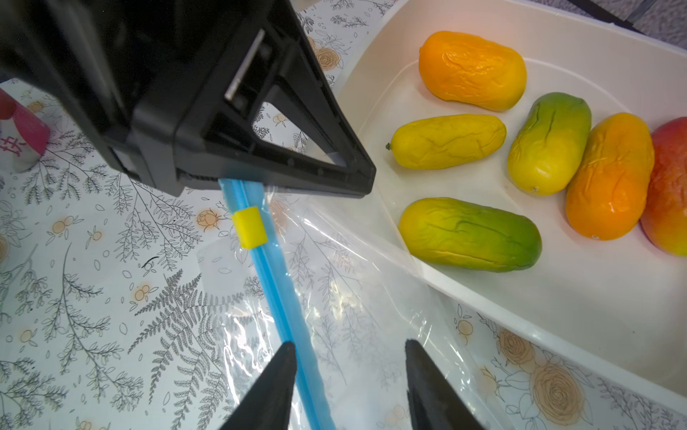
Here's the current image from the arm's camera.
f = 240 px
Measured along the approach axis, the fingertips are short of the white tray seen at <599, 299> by 3.9 inches.
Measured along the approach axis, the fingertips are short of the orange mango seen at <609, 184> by 5.3 inches.
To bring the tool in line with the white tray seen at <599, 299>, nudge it right.
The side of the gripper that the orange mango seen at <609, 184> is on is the right.
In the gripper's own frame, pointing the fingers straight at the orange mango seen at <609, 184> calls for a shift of 8.7 inches right and 0.8 inches up.
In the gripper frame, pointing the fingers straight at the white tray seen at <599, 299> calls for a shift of 8.8 inches right and 2.7 inches down.
